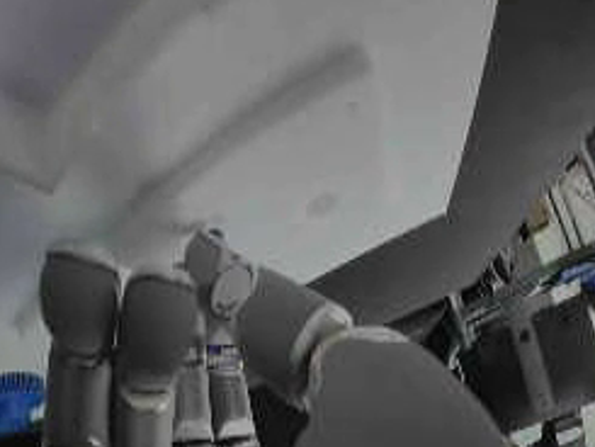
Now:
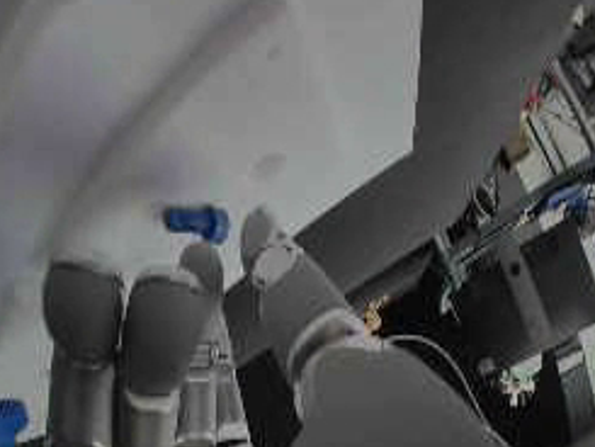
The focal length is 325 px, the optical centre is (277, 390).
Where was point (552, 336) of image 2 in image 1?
[554, 407]
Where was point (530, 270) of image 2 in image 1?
[539, 340]
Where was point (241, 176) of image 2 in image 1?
[298, 210]
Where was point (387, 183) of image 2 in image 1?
[418, 238]
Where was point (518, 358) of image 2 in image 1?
[518, 425]
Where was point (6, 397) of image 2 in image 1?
[26, 370]
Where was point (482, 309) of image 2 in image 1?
[487, 372]
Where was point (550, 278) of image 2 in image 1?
[557, 350]
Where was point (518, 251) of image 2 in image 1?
[528, 319]
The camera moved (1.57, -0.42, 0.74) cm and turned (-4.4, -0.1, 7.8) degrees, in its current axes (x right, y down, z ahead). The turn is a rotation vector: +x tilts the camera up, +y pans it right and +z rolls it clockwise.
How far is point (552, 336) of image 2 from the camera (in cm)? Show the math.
In image 1: (554, 407)
Lens distortion: too large to triangulate
Depth ≈ 86.2 cm
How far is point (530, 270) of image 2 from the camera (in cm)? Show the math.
In image 1: (539, 340)
Lens distortion: too large to triangulate
Depth ≈ 85.3 cm
